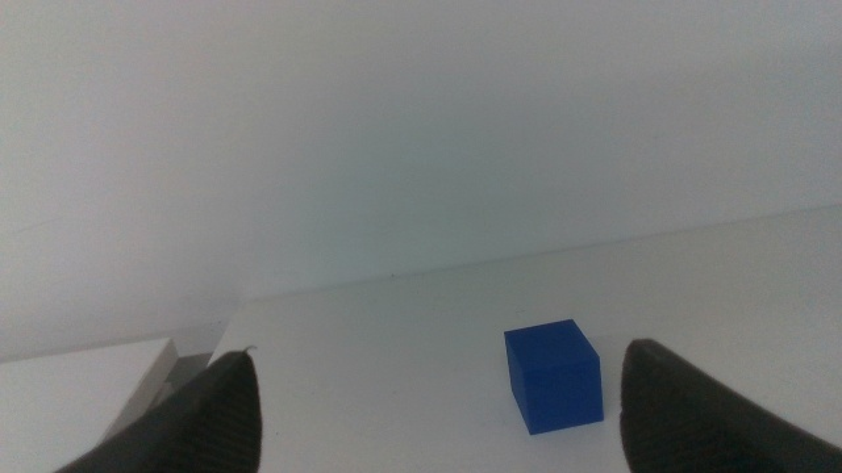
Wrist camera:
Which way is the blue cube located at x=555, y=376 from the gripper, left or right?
right
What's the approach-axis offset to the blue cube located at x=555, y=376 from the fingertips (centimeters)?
approximately 21.9 centimeters
